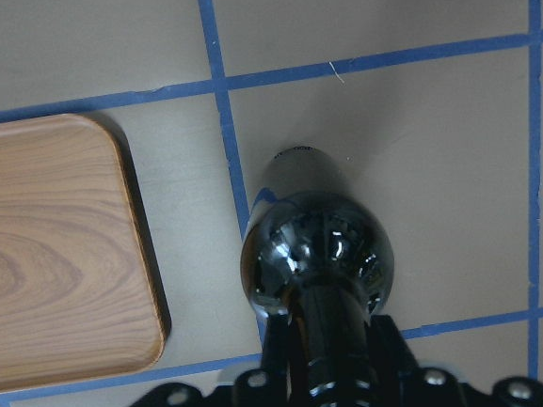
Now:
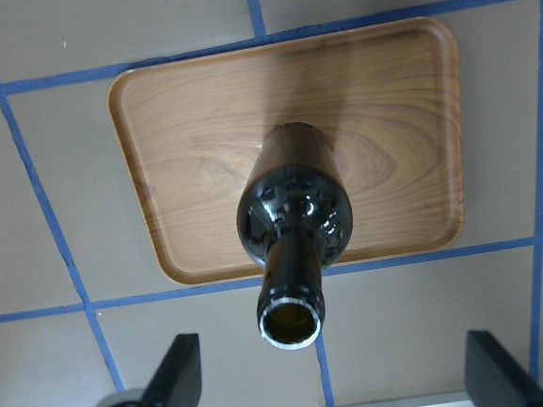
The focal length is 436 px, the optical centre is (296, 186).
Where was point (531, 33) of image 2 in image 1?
[211, 132]
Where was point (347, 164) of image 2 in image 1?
[23, 272]
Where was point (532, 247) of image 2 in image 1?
hidden
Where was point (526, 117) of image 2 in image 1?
[225, 222]
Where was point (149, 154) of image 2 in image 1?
out of view
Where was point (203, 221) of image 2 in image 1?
out of view
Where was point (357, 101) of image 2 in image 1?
[21, 202]
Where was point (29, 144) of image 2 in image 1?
out of view
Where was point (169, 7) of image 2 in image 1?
out of view
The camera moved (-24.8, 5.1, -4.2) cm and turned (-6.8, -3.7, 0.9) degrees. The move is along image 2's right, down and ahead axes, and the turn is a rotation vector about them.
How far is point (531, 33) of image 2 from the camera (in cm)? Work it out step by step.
In image 1: (211, 132)
Lens distortion: small
With the camera's turn undone = (211, 132) rotated by (6.8, 3.7, -0.9) degrees = (237, 80)
Parallax in x = 237 − 531 = -294 px
Pixels from centre = 237 − 296 = -59 px
Depth = (focal length × move right − pixels from centre × move ahead) ÷ parallax = (436 × (-24.8) − (-59) × (-4.2)) ÷ (-294) = (-10812.8 − 247.8) ÷ (-294) = -11060.6 ÷ (-294) = 37.6 cm
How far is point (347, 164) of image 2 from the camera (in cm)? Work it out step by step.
In image 1: (23, 272)
Lens distortion: small
With the camera's turn undone = (23, 272) rotated by (6.8, 3.7, -0.9) degrees = (66, 221)
Parallax in x = 66 − 347 = -281 px
Pixels from centre = 66 − 296 = -230 px
Depth = (focal length × move right − pixels from centre × move ahead) ÷ parallax = (436 × (-24.8) − (-230) × (-4.2)) ÷ (-281) = (-10812.8 − 966) ÷ (-281) = -11778.8 ÷ (-281) = 41.9 cm
